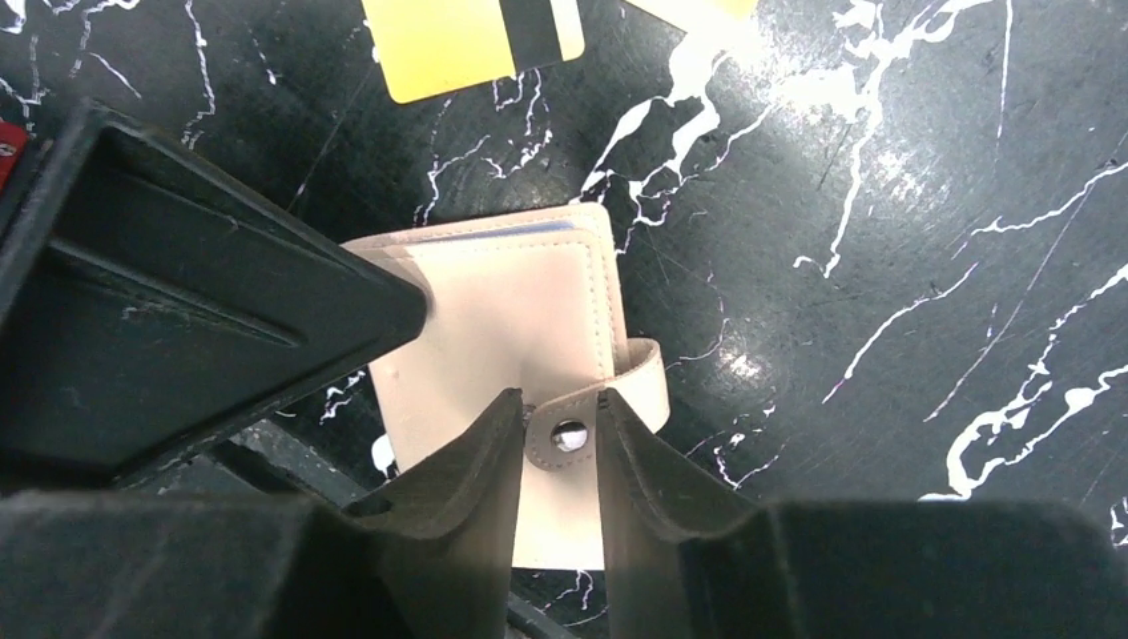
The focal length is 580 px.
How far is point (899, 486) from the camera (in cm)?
17.7
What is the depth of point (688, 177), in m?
0.153
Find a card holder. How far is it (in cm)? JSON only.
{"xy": [515, 273], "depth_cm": 14.8}
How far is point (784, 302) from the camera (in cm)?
16.2
